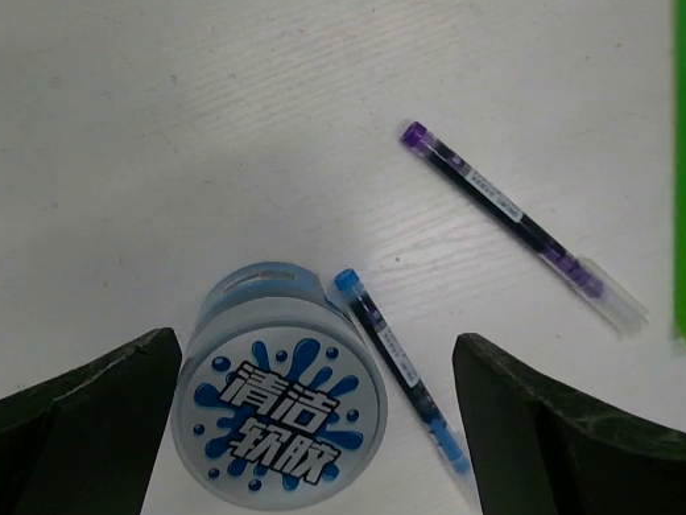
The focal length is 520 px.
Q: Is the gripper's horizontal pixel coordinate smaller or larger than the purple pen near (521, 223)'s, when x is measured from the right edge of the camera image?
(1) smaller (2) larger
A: 2
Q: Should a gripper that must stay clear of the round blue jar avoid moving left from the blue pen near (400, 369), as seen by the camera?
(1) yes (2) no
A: 1
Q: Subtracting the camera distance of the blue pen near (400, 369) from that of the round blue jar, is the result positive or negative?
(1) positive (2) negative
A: 2
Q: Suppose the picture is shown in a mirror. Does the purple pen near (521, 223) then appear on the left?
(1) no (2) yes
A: 2
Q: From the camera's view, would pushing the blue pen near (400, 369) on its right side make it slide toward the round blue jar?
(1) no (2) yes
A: 2
